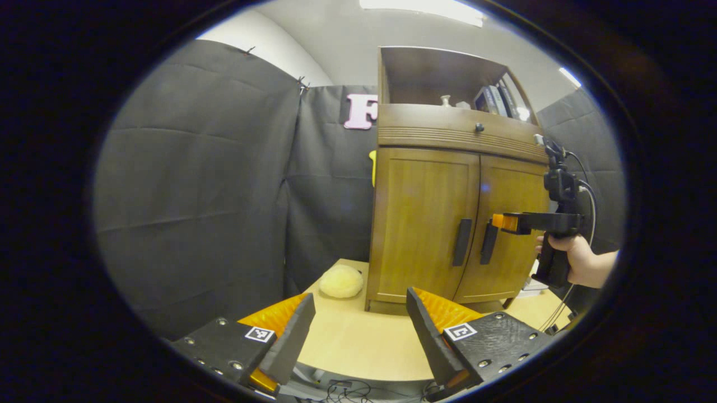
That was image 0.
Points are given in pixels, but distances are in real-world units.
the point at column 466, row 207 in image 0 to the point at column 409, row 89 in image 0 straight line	76.2 cm
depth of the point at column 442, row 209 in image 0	46.9 cm
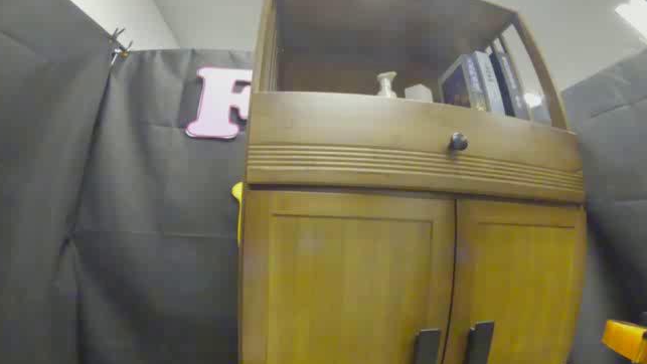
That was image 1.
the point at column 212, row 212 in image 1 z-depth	98.6 cm
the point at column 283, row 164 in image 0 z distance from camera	101.2 cm
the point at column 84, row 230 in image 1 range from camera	81.3 cm
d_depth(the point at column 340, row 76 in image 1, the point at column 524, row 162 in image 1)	41.5 cm
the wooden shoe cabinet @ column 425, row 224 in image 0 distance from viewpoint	48.5 cm
